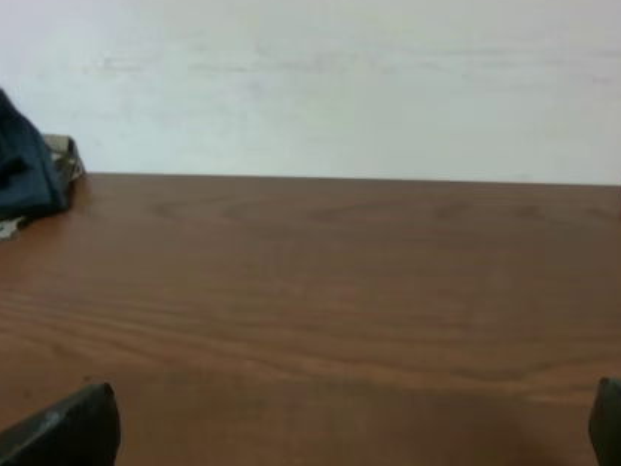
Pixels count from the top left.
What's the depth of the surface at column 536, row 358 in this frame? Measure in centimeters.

approx. 32.2 cm

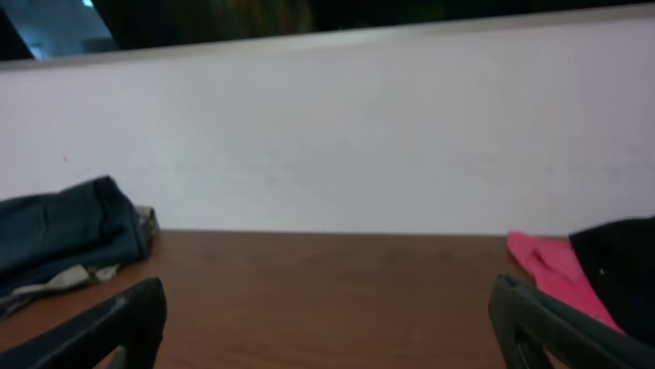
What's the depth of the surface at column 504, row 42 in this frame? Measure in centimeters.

approx. 51.0 cm

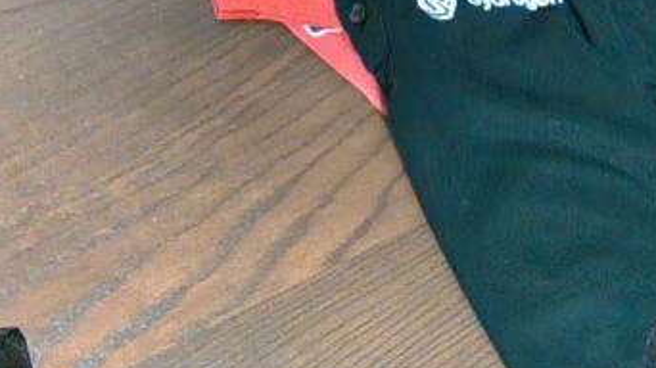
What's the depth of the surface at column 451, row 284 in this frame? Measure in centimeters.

approx. 32.8 cm

